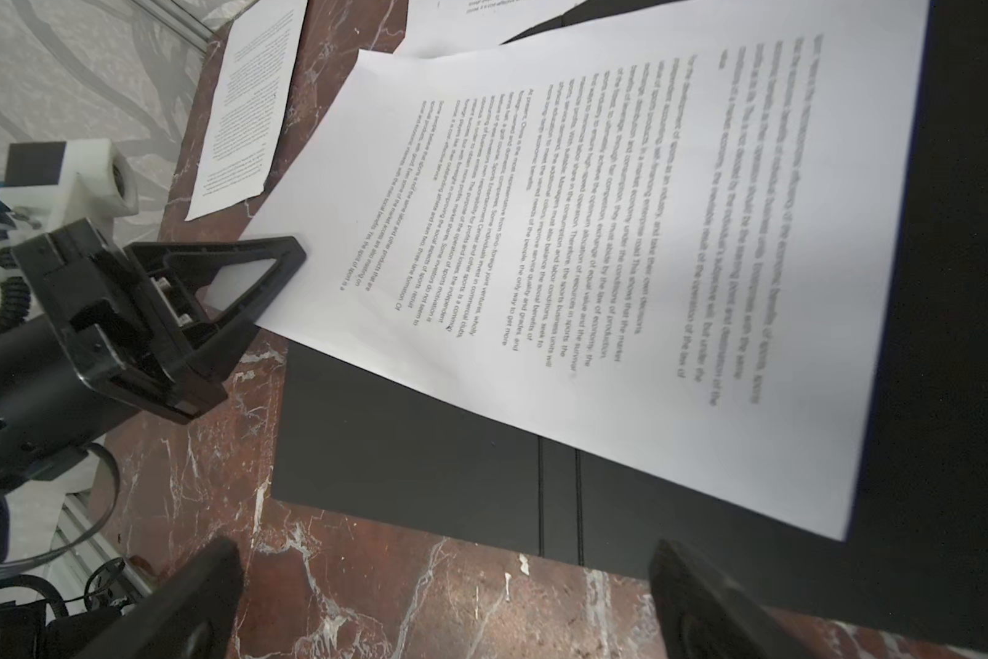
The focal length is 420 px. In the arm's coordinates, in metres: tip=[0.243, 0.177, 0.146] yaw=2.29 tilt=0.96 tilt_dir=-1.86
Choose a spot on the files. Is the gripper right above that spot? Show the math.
Files: pixel (633, 235)
Going straight down, the gripper lands at: (608, 505)
Gap right in the image ~ 0.029 m
Gap up in the image ~ 0.121 m
Image right, in the arm's axes = (cos(yaw), sin(yaw)) = (cos(2.29), sin(2.29)) = (-0.659, 0.752)
Image up, in the arm's axes = (-sin(yaw), cos(yaw)) = (-0.752, -0.659)
Move = gap right * image right + gap up * image up = 0.029 * (-0.659, 0.752) + 0.121 * (-0.752, -0.659) = (-0.110, -0.058) m
Target = tip + move = (0.243, 0.177) + (-0.110, -0.058) = (0.133, 0.119) m
Distance to move = sqrt((-0.110)**2 + (-0.058)**2) = 0.124 m
Lined up (within 0.02 m)? 0.124 >= 0.02, so no
